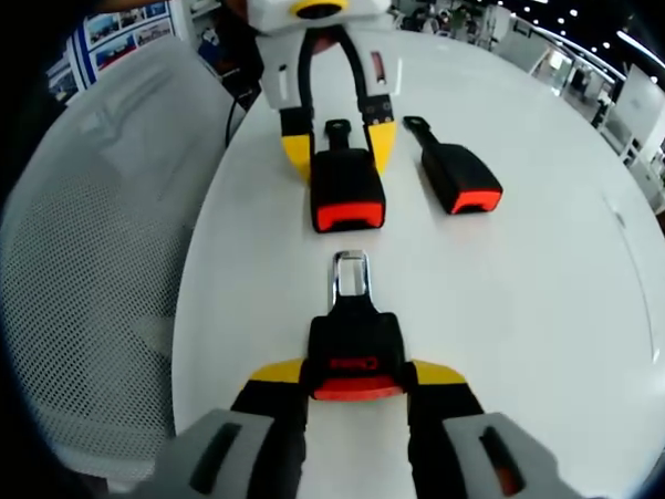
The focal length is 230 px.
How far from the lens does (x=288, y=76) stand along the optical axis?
0.421 ft

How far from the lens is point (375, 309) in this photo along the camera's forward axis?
0.126m

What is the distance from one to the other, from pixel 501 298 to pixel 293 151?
0.609ft

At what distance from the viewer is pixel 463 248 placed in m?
0.151

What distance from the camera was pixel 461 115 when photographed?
253 mm

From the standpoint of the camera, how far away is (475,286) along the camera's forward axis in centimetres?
13.6

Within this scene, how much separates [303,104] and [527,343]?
22.9 centimetres

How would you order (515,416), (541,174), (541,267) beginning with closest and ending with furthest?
(515,416) → (541,267) → (541,174)

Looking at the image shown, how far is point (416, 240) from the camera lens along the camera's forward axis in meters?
0.157

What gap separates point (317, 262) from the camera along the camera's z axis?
155mm

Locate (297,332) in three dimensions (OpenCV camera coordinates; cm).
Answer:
(-2.2, 4.9, 13.3)

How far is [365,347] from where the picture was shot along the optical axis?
0.108m

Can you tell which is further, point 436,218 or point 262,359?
point 436,218

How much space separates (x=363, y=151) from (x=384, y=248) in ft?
0.268

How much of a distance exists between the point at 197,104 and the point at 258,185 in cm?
16.9

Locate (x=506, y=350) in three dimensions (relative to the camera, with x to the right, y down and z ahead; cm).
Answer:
(11.3, 6.5, 11.1)

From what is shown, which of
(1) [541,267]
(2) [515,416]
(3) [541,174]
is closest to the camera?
(2) [515,416]

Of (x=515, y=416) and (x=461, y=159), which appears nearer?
(x=515, y=416)

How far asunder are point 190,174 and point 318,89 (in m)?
0.231

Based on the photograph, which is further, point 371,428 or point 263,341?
point 263,341

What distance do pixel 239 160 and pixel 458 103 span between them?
32.6 centimetres

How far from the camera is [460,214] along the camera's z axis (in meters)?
0.166

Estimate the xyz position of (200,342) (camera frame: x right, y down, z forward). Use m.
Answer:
(-0.091, 0.061, 0.132)
